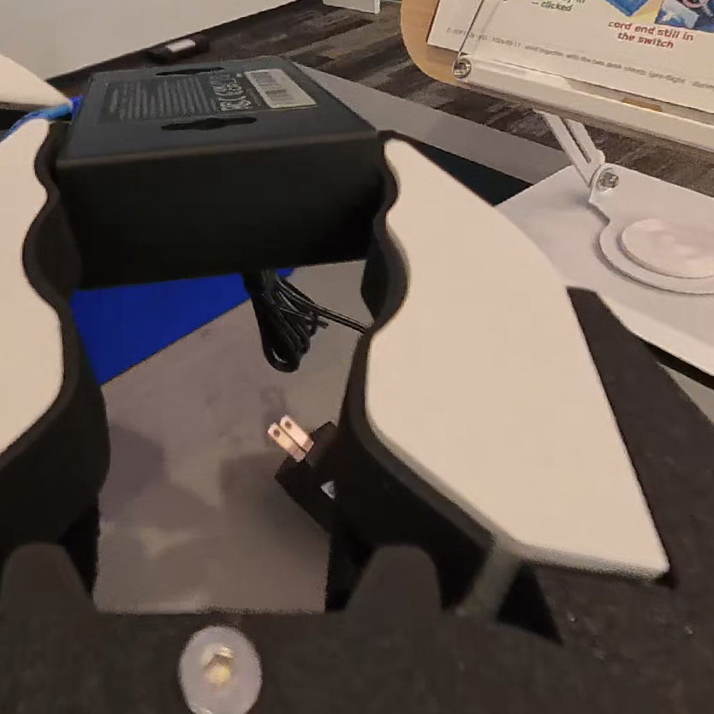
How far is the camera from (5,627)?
5.3cm

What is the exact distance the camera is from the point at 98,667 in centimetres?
5.3

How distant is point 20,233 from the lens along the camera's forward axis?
0.087 m

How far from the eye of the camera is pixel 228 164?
0.349 feet

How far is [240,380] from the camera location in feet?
1.358

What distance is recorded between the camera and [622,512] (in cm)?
7.5

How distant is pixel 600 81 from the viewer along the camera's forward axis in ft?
1.185

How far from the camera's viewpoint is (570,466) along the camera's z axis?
0.253 ft

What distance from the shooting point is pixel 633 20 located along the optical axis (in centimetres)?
34.6
